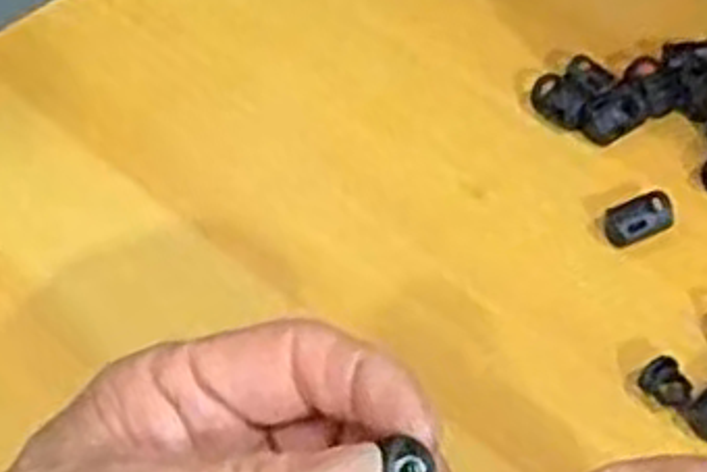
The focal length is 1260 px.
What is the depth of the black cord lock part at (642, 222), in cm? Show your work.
Endpoints: (602, 232), (672, 203)
True span ≈ 2.3 cm
Apparent span = √((672 − 602)² + (232 − 203)²) = 76 px
Depth = focal length × true span ÷ apparent span = 1260 × 2.3 ÷ 76 = 38.1 cm
